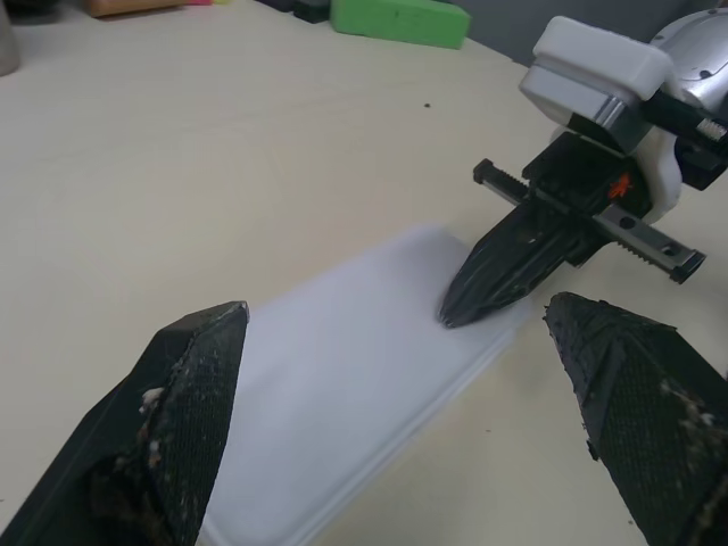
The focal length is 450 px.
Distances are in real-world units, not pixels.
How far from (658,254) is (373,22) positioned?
0.552m

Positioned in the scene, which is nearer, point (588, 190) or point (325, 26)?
point (588, 190)

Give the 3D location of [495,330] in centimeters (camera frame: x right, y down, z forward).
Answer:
(7.3, 3.1, 24.8)

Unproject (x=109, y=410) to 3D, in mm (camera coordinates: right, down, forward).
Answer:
(-35, 19, 61)

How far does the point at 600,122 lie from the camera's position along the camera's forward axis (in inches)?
6.27

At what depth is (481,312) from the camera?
23.7 cm

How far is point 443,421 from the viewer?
209 millimetres

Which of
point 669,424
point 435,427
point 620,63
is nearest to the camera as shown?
point 669,424

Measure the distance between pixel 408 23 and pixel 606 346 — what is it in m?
0.664

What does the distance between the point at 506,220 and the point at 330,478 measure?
0.500 feet

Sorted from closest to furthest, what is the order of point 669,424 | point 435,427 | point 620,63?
point 669,424 → point 620,63 → point 435,427

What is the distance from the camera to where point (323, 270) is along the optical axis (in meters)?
0.260

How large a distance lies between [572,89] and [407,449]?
0.159 m

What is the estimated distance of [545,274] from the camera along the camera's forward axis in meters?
0.224

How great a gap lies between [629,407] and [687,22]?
254 mm

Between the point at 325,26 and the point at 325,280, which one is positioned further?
the point at 325,26

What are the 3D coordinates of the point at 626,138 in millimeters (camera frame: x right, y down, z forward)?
(102, -53, 173)

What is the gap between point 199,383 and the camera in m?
0.072

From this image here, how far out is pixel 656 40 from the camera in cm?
23.5

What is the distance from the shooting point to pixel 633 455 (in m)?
0.072

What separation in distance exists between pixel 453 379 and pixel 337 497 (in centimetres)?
8.3

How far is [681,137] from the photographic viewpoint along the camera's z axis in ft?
0.544

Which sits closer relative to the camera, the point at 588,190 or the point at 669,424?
the point at 669,424
